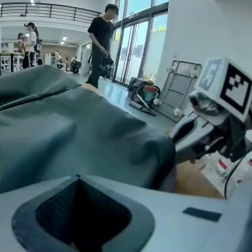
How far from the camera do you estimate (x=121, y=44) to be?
14.281 ft

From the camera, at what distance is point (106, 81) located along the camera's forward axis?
489.5cm

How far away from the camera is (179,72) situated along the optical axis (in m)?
2.358

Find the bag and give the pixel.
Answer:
[40, 126]

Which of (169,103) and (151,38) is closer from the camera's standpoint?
(169,103)

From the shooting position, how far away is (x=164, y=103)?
262.0 cm

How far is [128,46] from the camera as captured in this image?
13.206 ft

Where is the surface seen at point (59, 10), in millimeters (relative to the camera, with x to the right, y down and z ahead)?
(-2522, -5539, 3449)

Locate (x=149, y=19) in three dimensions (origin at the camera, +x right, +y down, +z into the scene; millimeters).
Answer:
(1024, -3179, 3055)

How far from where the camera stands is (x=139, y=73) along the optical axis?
376.4cm

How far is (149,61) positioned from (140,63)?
1.311 ft

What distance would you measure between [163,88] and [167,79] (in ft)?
0.651

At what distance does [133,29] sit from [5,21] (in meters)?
5.834

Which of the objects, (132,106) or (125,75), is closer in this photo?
(132,106)

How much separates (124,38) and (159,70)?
8.883ft

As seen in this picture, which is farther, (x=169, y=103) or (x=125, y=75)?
(x=125, y=75)

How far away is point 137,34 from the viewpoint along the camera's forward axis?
368.2cm

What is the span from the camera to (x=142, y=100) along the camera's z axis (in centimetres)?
247.0
